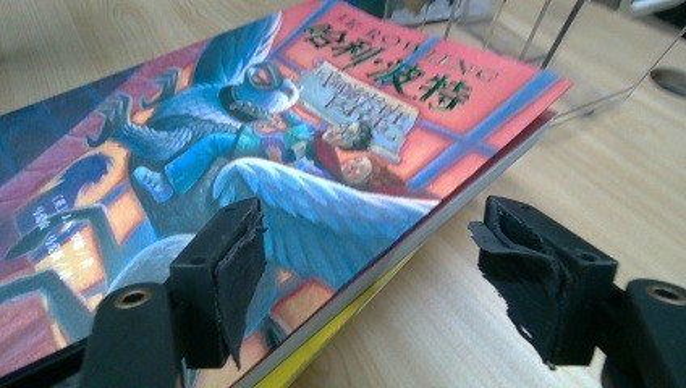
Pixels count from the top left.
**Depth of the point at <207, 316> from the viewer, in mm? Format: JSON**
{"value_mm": 66}

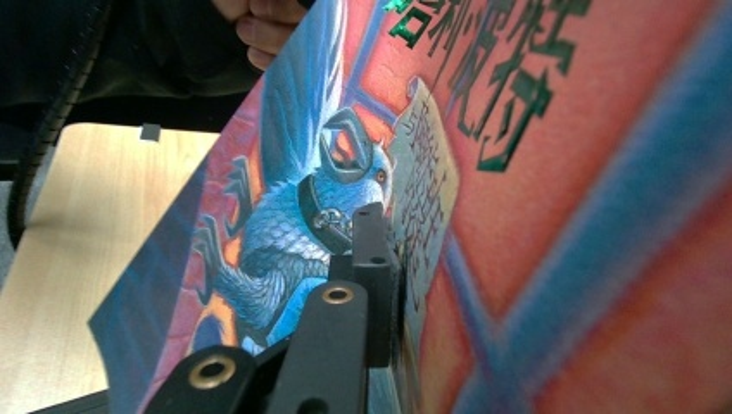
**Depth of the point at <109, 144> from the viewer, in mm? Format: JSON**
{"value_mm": 436}

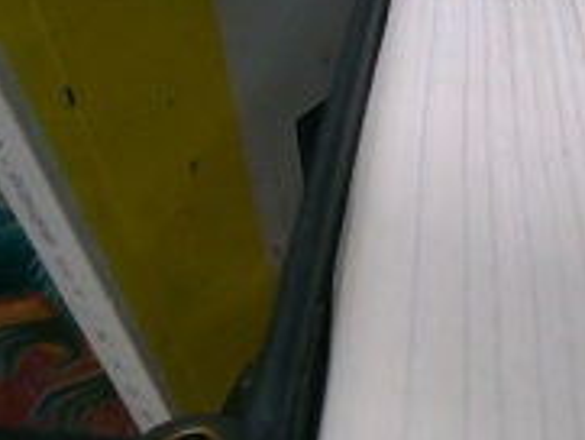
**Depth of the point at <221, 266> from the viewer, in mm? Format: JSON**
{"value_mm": 176}

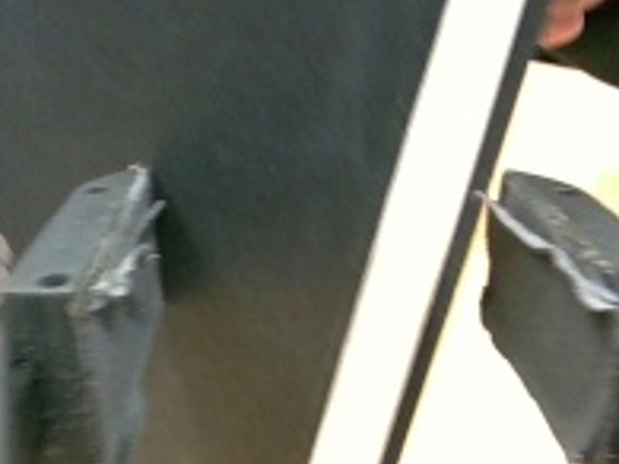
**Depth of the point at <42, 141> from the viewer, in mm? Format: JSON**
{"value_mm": 130}

